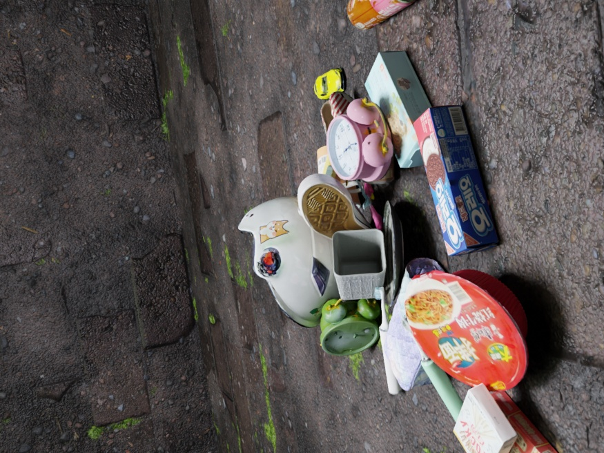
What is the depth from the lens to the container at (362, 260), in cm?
113.5
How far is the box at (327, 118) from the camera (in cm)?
116.9
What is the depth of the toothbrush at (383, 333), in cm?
115.2
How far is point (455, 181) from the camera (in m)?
0.861
